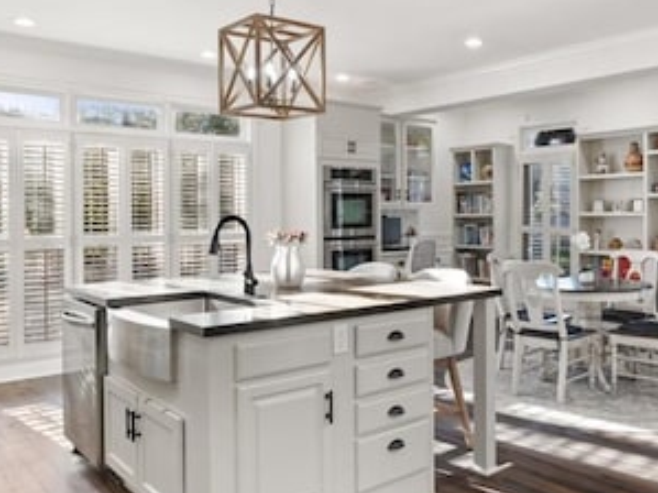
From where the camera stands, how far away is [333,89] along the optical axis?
7.37 meters

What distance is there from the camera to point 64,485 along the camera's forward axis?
3.44 metres

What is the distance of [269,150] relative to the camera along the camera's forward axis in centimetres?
689

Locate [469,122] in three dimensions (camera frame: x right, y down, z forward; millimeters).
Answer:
(1819, -1601, 8502)

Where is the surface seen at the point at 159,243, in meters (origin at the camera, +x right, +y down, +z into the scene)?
(-1.49, -0.04, 6.26)

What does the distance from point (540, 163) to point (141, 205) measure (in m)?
4.29

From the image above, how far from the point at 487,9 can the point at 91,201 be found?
3.57m

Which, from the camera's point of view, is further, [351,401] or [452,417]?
[452,417]

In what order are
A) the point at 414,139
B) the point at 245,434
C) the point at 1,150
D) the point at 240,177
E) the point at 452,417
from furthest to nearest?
the point at 414,139
the point at 240,177
the point at 1,150
the point at 452,417
the point at 245,434

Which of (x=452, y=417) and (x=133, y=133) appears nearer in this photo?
(x=452, y=417)

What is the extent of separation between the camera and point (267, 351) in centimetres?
257

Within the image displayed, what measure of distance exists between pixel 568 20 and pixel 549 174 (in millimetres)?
2819

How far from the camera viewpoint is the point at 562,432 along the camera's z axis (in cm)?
385

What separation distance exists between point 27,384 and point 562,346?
4032 mm

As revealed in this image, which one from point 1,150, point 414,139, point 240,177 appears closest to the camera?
point 1,150

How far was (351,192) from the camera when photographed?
7.07 metres

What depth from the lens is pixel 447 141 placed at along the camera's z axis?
8704 mm

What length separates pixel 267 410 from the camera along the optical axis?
2566mm

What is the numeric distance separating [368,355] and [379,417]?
0.27m

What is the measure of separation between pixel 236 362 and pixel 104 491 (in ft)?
4.34

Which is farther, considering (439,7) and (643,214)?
(643,214)

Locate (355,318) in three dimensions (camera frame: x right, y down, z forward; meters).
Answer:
(0.12, 0.29, 2.80)

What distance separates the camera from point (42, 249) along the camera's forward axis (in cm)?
572
